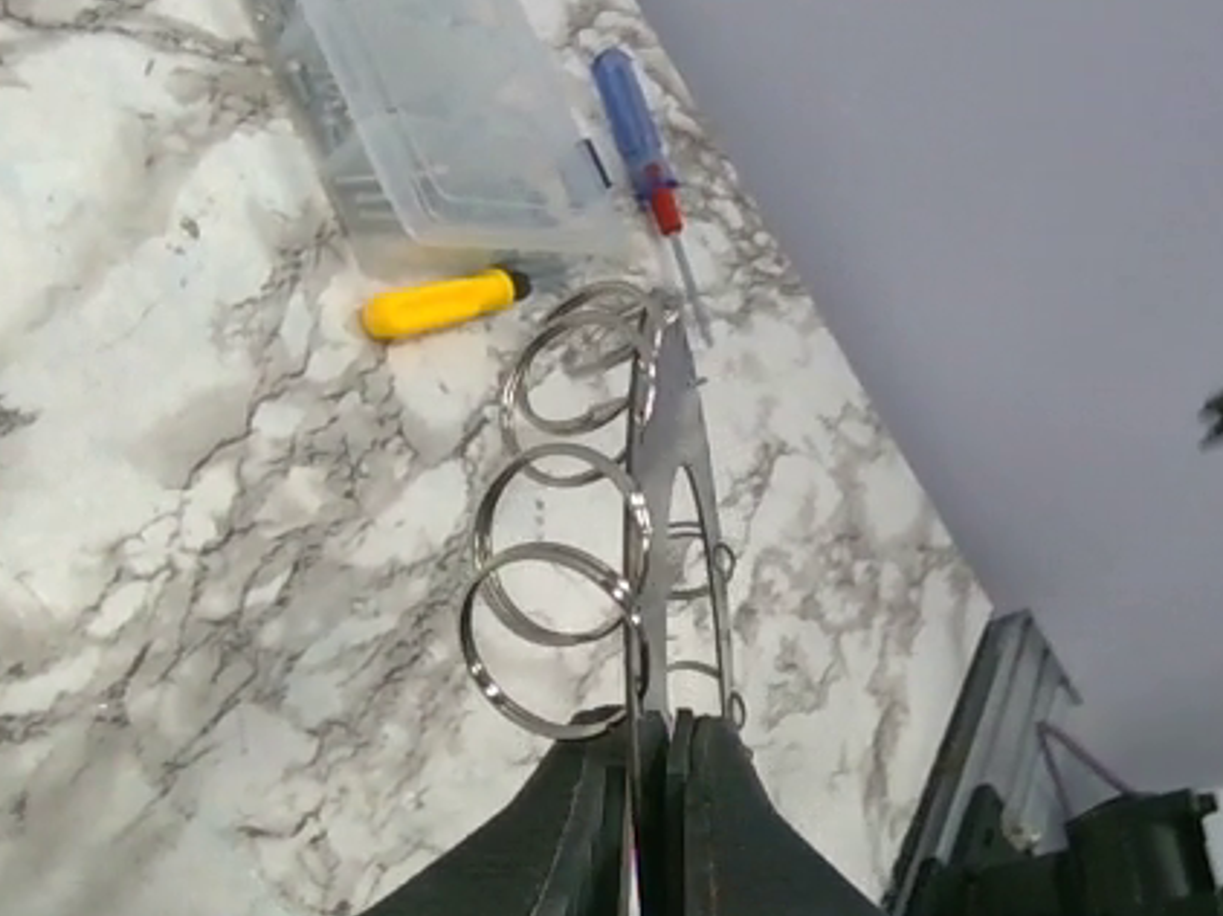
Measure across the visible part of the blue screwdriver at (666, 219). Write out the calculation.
True size ≈ 17.9 cm
Endpoints: (606, 52), (709, 338)
Size in the image = √((709 − 606)² + (338 − 52)²) = 304 px
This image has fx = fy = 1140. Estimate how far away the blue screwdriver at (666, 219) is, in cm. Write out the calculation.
Distance = focal length × true size / size in the image = 1140 × 17.9 / 304 = 67.1 cm
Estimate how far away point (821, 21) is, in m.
0.741
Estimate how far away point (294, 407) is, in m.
0.401
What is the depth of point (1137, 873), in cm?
55.5
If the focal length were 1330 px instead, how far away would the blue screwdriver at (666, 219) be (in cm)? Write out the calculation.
Distance = focal length × true size / size in the image = 1330 × 17.9 / 304 = 78.3 cm
